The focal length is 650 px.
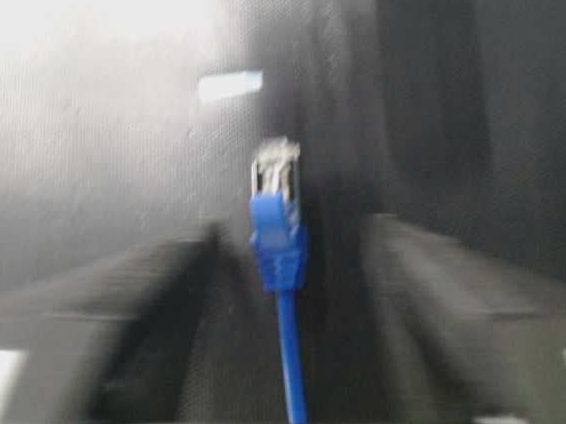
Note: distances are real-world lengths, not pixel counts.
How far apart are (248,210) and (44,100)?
0.07 metres

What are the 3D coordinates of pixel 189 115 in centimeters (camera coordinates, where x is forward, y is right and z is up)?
(17.2, -2.5, 2.6)

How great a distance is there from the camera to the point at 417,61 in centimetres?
16.7

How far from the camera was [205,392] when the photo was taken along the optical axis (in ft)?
0.53

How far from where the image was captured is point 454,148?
161mm

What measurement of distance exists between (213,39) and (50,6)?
0.05 metres

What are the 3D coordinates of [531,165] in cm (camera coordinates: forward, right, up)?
(15.8, 6.1, 1.1)

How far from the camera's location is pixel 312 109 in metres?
0.17

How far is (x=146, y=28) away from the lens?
0.588ft

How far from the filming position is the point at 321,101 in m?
0.17

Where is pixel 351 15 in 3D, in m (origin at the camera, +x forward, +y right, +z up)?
(0.172, 0.018, 0.052)

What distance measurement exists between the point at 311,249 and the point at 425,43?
6.1cm

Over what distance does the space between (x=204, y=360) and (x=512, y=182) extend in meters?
0.09

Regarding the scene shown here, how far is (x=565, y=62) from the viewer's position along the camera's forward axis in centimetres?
16.2

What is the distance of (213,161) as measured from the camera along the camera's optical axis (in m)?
0.17

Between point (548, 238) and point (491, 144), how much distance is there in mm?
26

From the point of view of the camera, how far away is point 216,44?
175mm

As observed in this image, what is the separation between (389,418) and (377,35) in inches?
3.83
